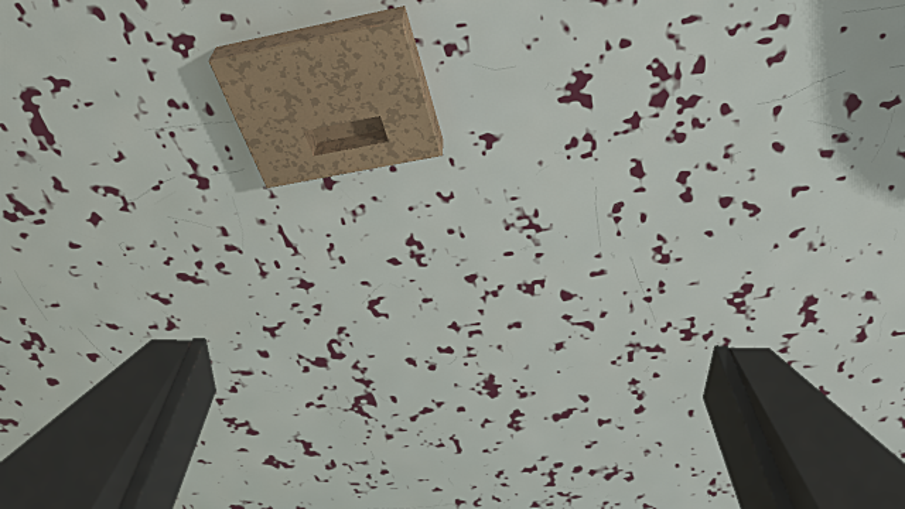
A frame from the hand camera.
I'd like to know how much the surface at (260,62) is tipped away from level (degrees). 0°.
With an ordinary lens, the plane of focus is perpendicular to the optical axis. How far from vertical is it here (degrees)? 51°.
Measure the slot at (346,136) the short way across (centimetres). 1.0 centimetres.
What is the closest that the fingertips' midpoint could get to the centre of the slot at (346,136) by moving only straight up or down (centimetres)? 5.7 centimetres.
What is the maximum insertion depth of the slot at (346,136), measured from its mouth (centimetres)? 0.8 centimetres.
